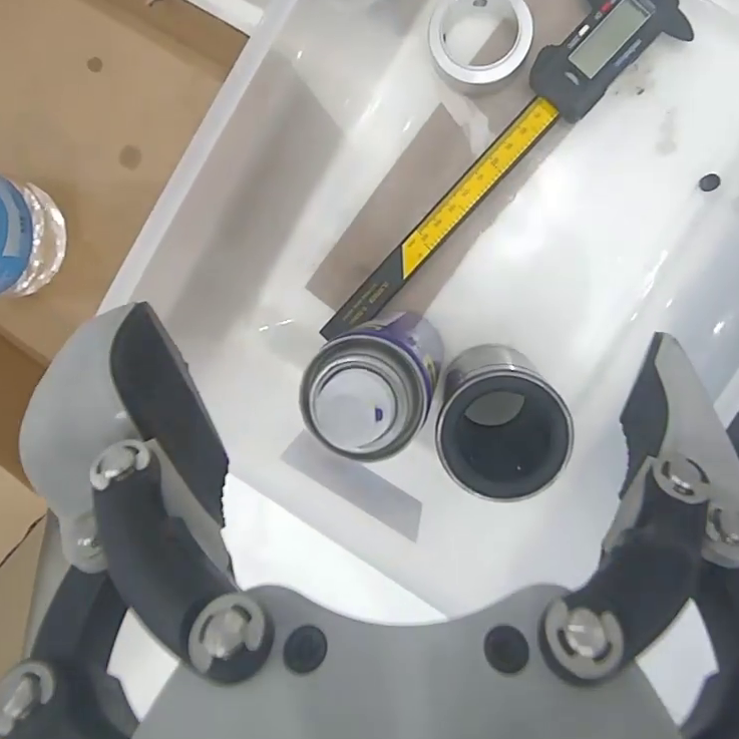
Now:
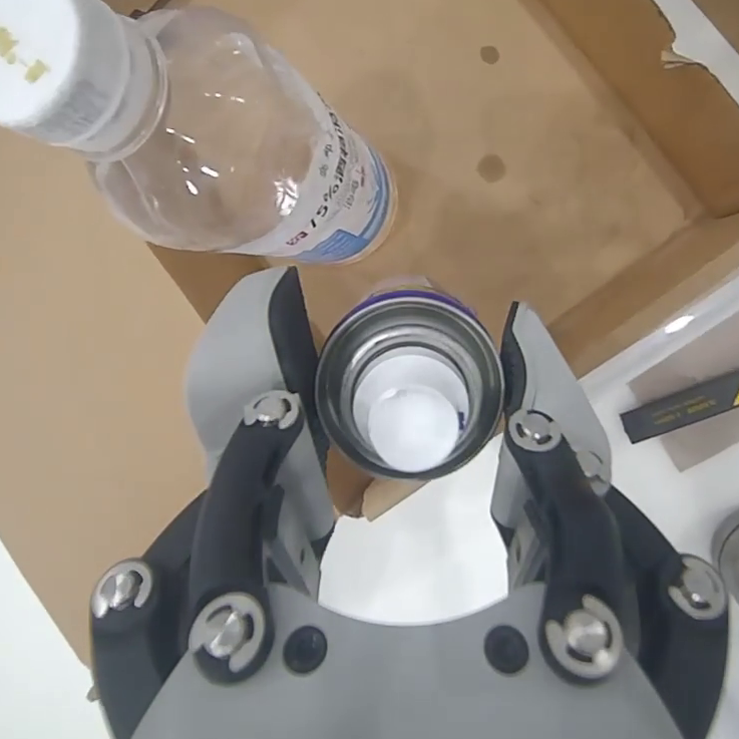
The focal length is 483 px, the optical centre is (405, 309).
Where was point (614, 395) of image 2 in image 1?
[304, 311]
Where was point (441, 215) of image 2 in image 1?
[107, 216]
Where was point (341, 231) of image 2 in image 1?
out of view
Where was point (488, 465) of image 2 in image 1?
[232, 423]
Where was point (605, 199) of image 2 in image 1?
hidden
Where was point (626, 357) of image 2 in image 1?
[130, 250]
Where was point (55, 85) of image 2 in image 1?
out of view
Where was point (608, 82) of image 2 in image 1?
[192, 48]
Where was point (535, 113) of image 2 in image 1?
[148, 98]
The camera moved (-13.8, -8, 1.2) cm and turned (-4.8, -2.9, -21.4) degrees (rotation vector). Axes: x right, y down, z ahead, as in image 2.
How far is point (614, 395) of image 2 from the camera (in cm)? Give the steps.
In image 1: (304, 311)
Lens distortion: small
Corrected for the turn = (304, 311) rotated by (4.8, 2.9, 21.4) degrees = (342, 239)
Parallax in x = 342 - 614 = -272 px
Pixels from centre = 342 - 405 = -63 px
Depth = (focal length * move right - pixels from centre * move ahead) / parallax = (483 * (-13.8) - (-63) * 1.2) / (-272) = (-6665.4 - (-75.6)) / (-272) = -6589.8 / (-272) = 24.2 cm
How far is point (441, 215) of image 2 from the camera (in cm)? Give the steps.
In image 1: (107, 216)
Lens distortion: too large to triangulate
Depth ~ 25.1 cm
